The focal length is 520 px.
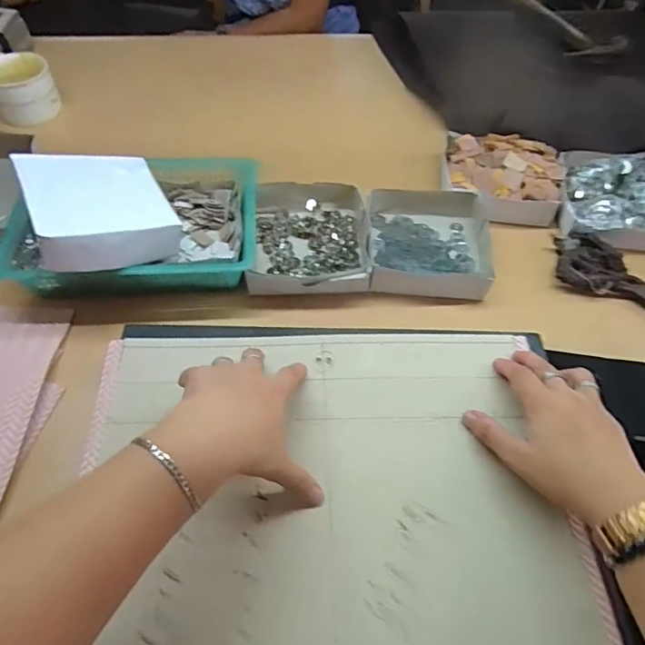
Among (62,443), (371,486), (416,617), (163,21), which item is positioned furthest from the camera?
(163,21)

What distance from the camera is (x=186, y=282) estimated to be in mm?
523

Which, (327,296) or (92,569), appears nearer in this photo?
(92,569)

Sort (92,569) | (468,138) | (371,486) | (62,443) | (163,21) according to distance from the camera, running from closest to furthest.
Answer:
(92,569)
(371,486)
(62,443)
(468,138)
(163,21)

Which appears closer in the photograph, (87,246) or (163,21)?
(87,246)

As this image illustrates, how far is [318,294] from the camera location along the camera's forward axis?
0.552m

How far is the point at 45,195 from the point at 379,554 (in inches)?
16.62

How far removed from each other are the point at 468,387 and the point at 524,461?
3.65 inches

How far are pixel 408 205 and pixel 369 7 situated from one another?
2.021 metres

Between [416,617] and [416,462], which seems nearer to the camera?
[416,617]

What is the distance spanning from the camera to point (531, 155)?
2.062 ft

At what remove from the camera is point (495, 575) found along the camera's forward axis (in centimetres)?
38.1

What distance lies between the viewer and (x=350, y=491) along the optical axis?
15.92 inches

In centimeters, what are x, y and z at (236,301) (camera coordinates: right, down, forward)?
(-9.2, -2.3, 55.4)

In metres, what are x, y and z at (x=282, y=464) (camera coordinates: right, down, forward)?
(-0.029, 0.102, 0.371)

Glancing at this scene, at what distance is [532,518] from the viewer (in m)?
0.403

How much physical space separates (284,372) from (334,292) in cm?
14.5

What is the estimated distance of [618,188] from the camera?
0.631 metres

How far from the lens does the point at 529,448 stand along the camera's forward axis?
390 millimetres

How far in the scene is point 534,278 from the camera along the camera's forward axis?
0.580m

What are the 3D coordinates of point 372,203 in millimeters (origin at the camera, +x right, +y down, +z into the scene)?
(62, -145, 632)

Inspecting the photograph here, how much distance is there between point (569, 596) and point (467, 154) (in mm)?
495

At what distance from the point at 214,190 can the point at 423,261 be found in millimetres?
252
